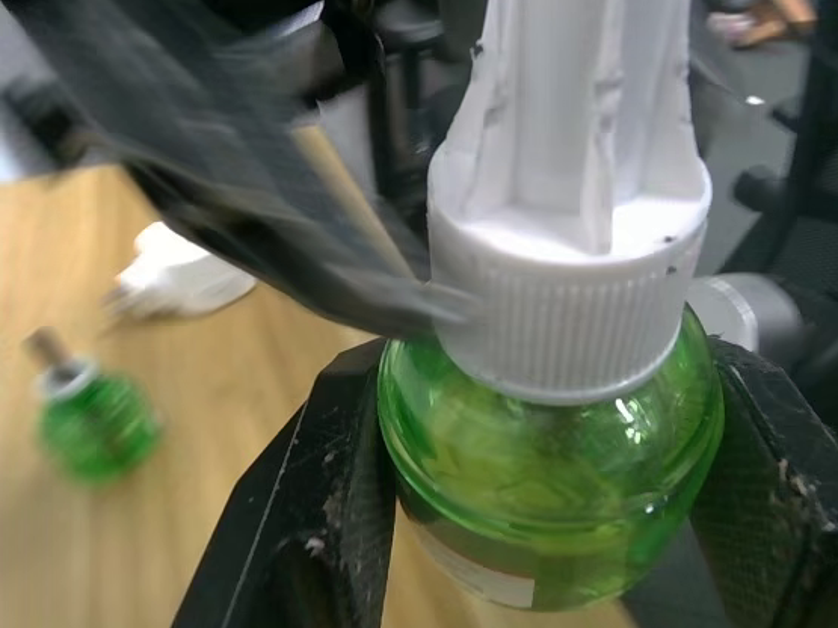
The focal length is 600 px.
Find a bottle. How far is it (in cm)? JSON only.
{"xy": [98, 423], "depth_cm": 23.9}
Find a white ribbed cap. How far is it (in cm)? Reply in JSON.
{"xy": [571, 187], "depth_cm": 5.4}
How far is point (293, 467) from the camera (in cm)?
6.2
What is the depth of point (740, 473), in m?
0.067
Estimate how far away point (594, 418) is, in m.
0.060
